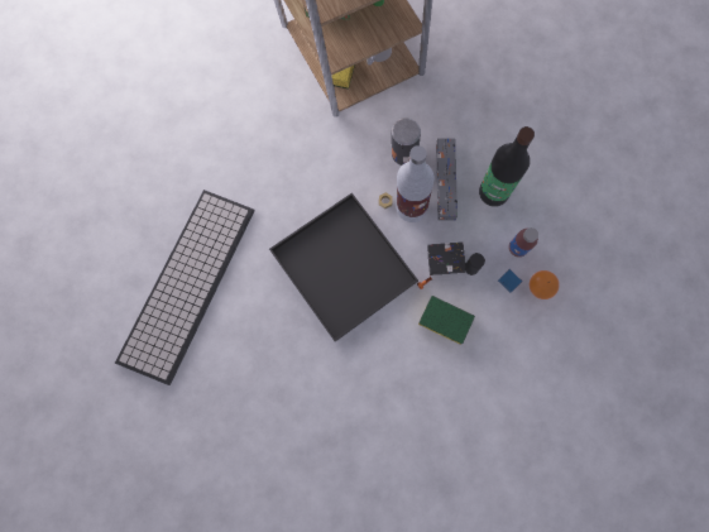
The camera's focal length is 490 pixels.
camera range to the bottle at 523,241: 105 cm
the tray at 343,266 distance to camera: 116 cm
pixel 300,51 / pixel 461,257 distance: 68 cm
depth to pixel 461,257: 112 cm
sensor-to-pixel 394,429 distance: 108 cm
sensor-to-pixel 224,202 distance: 120 cm
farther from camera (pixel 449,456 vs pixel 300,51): pixel 300,51
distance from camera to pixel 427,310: 110 cm
